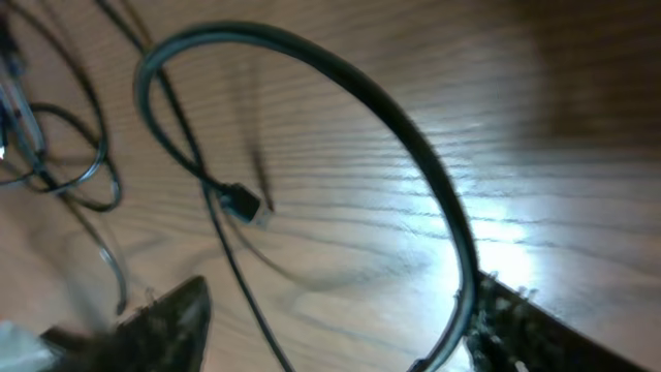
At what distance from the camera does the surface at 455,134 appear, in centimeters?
12.3 cm.
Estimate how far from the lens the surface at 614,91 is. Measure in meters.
0.097 m.
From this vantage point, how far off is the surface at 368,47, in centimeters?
12.5 cm.
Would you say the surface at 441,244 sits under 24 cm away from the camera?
Yes.
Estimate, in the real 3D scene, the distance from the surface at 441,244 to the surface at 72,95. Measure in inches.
10.2 in.
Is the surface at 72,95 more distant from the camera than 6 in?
Yes.
